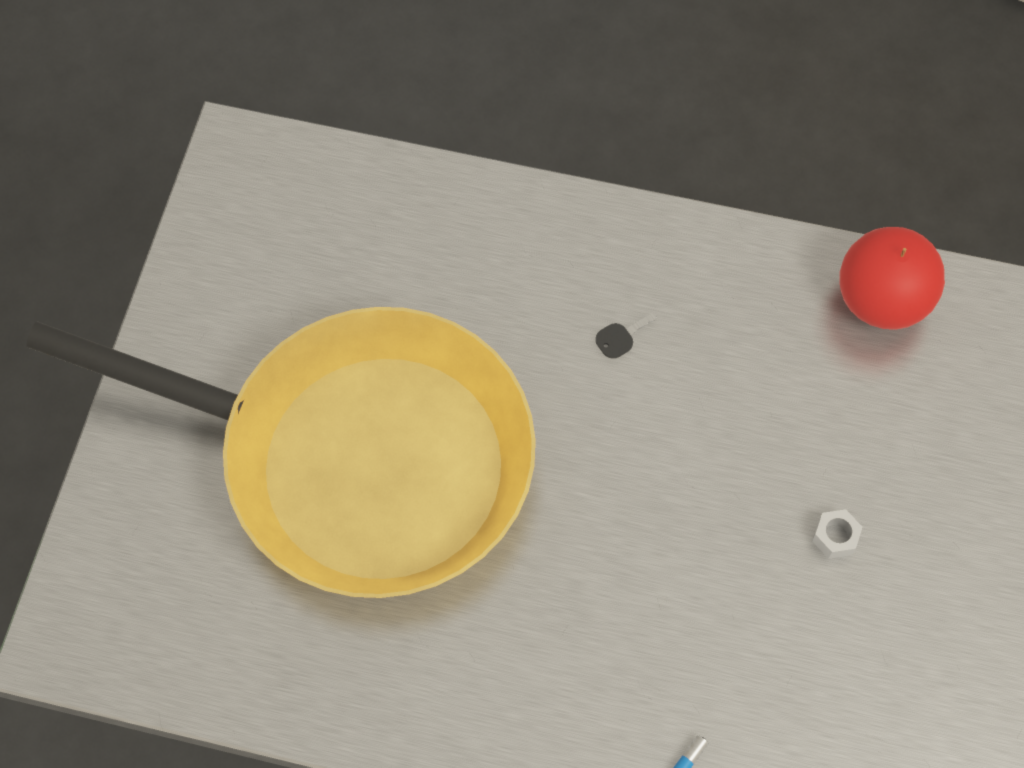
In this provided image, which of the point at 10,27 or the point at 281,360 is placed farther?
the point at 10,27

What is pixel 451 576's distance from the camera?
119.8 cm

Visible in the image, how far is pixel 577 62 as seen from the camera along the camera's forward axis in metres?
2.19

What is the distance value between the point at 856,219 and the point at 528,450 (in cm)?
99.1

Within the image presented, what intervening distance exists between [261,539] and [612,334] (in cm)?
33.1

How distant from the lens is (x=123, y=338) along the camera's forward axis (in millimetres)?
1328

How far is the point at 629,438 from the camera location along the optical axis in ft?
4.23

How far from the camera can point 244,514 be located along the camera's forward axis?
4.013 feet

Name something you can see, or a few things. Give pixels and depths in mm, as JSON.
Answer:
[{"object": "pan", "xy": [359, 445], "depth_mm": 1285}, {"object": "key", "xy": [619, 337], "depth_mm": 1323}]

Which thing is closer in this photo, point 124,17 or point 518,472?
point 518,472

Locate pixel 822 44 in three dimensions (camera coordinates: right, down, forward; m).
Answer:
(0.423, -0.463, 2.203)

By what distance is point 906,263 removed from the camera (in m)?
1.27

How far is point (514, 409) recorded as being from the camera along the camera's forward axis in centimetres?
126.5

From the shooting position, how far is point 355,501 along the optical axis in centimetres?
126.6

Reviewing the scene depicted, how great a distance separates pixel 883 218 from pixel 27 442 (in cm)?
111.7

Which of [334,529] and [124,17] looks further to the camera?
[124,17]

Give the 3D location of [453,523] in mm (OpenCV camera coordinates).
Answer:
(-46, 109, 1258)

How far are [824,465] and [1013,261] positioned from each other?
0.91m
